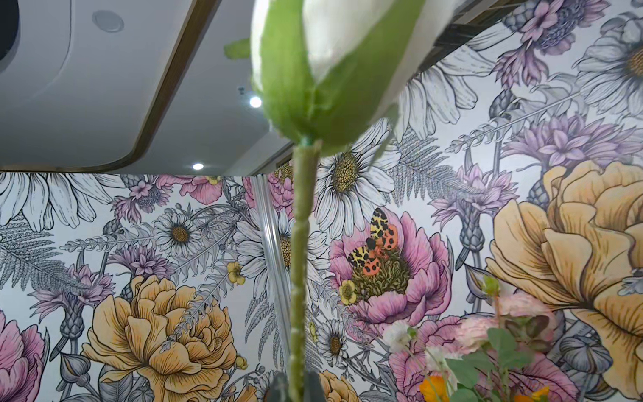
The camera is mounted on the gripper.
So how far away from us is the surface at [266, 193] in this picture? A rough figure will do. 91 cm
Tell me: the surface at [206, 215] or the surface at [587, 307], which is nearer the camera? The surface at [587, 307]
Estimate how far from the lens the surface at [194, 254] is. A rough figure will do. 73 cm
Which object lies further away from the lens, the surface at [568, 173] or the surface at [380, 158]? The surface at [380, 158]
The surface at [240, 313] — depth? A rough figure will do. 77 cm
